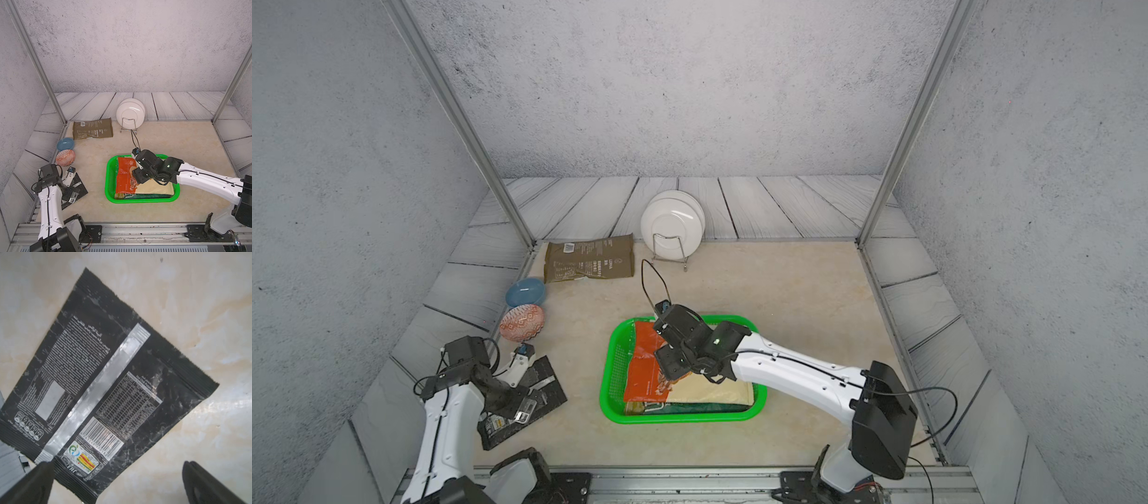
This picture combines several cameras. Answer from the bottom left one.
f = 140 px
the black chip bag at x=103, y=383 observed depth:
15 cm
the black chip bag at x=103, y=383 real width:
20 cm
